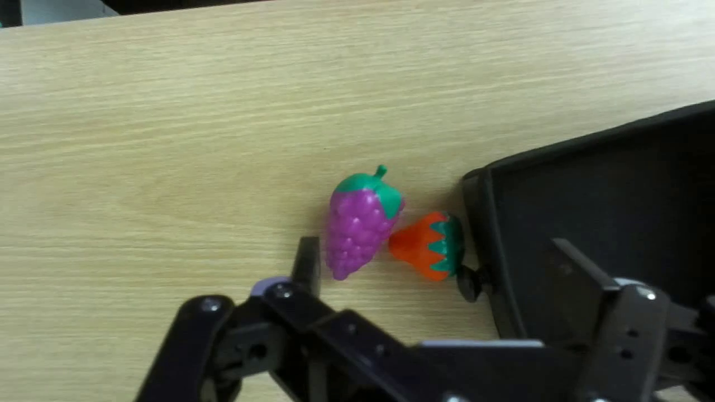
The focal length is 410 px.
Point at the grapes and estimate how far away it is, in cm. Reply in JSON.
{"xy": [357, 230], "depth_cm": 24.3}
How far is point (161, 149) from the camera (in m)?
0.308
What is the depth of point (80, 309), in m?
0.316
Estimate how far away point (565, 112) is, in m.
0.282
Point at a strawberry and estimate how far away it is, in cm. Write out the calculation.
Pixel: (423, 248)
Edges: (406, 226), (461, 261)
Size in the image = sqrt((461 - 406)**2 + (261 - 226)**2) = 65 px
Real size ~ 4.1 cm
Depth = focal length * real size / size in the image = 410 * 4.1 / 65 = 25.9 cm
